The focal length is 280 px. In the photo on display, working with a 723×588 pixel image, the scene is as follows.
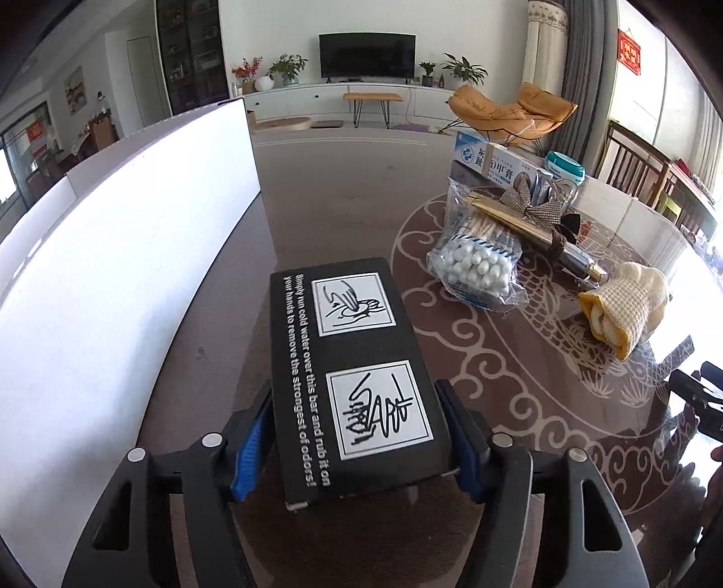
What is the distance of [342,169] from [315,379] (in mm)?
257

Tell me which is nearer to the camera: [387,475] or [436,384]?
[387,475]

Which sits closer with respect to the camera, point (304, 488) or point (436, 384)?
point (304, 488)

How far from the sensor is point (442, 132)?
5.619 feet

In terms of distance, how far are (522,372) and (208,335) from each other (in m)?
0.178

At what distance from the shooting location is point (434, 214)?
8.61 inches

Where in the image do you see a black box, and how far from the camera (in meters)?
(350, 362), 0.100 meters

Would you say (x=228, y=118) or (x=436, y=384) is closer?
(x=436, y=384)

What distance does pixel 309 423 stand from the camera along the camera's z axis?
0.285ft

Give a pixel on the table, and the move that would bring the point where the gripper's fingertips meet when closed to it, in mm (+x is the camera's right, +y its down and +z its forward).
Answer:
(326, 213), offset (-23, -118, 90)

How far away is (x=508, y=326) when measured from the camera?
14.7 cm

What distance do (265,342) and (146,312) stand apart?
0.070 metres

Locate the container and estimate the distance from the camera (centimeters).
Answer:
[122,253], 9.7 centimeters

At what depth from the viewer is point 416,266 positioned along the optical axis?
7.03 inches

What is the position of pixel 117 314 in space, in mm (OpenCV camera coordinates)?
(-113, 0, 97)

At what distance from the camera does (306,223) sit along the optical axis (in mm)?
212

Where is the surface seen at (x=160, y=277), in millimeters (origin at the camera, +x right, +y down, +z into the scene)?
(-109, -20, 129)

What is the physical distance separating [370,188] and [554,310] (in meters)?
0.192

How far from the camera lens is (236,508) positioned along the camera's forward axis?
9.1 centimetres

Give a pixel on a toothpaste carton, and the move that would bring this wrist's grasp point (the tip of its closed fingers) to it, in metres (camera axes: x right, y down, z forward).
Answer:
(493,165), offset (0.154, -0.198, 0.117)

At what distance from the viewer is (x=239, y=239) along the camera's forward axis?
20.3 centimetres
